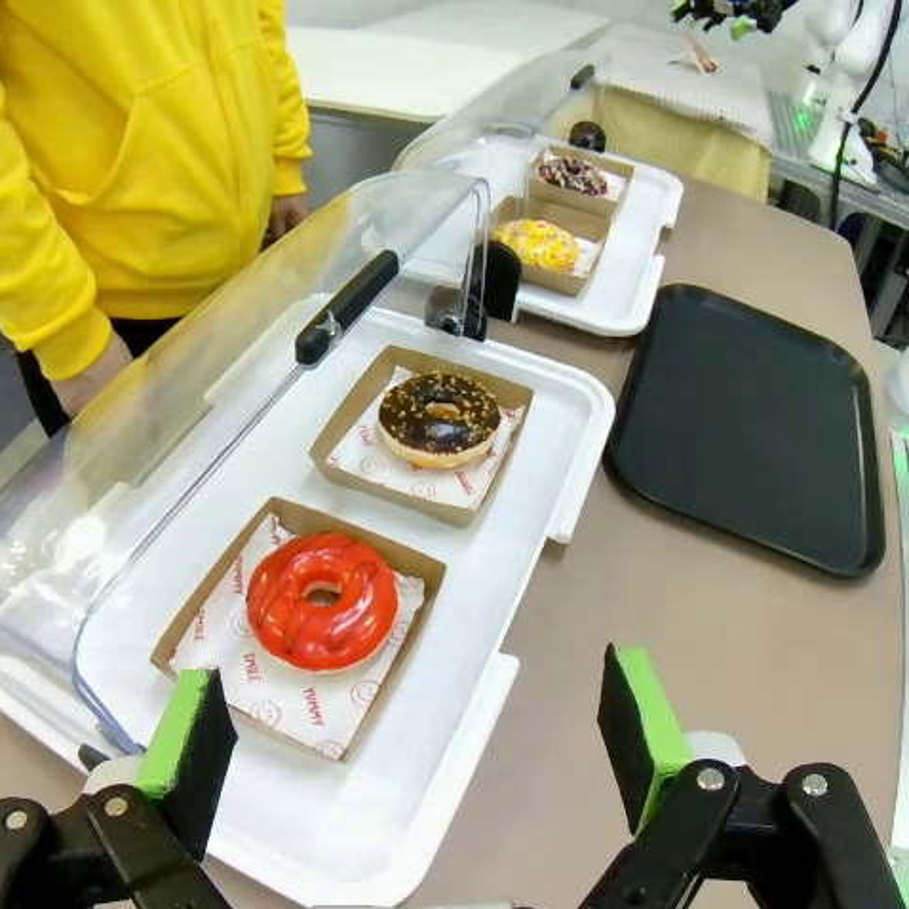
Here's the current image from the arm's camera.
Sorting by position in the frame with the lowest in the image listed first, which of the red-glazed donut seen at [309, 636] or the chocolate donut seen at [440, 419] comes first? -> The red-glazed donut
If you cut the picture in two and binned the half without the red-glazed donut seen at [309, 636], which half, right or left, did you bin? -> Right
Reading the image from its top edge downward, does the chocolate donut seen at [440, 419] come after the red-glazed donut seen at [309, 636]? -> No
